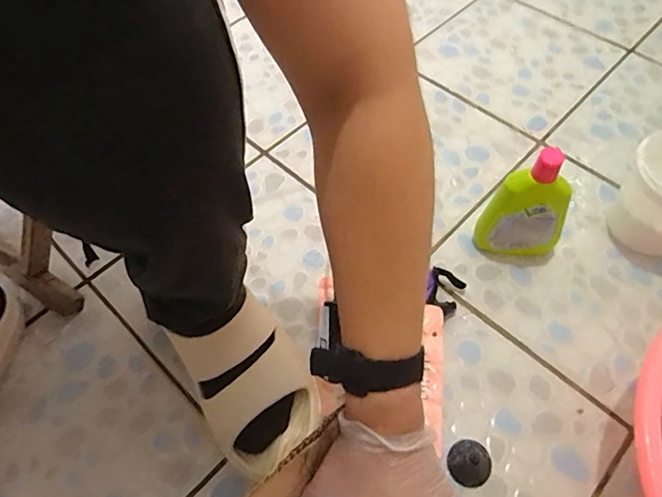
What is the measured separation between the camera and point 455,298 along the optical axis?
0.59 metres

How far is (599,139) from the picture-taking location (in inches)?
28.08

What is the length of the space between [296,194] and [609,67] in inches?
23.66

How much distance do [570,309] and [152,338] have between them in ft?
1.67

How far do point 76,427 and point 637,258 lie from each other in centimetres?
69.5

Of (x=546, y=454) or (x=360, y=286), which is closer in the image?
(x=360, y=286)

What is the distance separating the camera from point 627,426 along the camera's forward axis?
490 mm

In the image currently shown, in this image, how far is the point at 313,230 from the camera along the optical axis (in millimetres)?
664

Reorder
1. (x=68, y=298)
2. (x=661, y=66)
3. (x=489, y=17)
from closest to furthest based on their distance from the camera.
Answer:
(x=68, y=298) < (x=661, y=66) < (x=489, y=17)

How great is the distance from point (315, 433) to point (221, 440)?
0.18 m

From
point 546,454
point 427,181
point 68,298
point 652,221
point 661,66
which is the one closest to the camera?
point 427,181

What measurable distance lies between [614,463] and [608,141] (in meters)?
0.47

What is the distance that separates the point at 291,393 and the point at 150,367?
179 millimetres

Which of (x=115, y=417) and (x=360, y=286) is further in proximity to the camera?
(x=115, y=417)

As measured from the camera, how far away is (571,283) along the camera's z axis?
58.8 centimetres

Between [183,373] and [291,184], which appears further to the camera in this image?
[291,184]

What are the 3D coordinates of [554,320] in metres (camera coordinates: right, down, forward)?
(0.270, 0.087, 0.558)

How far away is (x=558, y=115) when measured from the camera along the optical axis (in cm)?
75.3

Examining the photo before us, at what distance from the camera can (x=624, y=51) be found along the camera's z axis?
80.1 centimetres

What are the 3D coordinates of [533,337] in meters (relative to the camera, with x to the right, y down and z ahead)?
(0.241, 0.105, 0.550)

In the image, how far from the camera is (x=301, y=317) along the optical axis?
0.59 meters

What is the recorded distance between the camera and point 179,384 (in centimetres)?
55.4

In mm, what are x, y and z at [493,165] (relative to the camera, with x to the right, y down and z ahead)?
(248, -127, 713)
